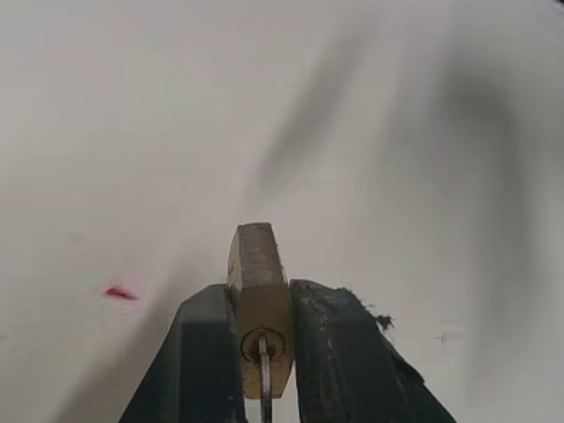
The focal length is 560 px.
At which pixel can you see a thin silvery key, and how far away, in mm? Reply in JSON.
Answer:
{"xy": [267, 398], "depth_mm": 90}

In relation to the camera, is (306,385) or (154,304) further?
(154,304)

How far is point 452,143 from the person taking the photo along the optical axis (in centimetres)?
26.2

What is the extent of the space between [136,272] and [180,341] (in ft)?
0.220

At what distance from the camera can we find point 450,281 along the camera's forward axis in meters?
0.200

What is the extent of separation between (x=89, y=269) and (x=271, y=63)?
5.24 inches

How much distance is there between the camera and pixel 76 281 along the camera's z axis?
13.0 centimetres

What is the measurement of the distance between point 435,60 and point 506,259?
0.129 m

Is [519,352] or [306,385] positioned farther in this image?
[519,352]

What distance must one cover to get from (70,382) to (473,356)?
0.125 metres

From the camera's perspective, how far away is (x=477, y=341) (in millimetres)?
188

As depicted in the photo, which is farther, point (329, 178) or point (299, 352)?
point (329, 178)

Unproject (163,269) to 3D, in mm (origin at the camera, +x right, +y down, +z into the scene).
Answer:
(-31, 15, 145)

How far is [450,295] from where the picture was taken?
0.196 metres

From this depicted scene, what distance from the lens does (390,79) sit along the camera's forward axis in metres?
0.274

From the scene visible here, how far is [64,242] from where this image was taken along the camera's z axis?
0.135m

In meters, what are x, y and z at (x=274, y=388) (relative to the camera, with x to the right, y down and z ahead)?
(-0.001, 0.030, 0.095)

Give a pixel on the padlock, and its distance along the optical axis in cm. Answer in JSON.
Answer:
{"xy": [257, 292], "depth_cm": 9.4}

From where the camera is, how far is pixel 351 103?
244 millimetres
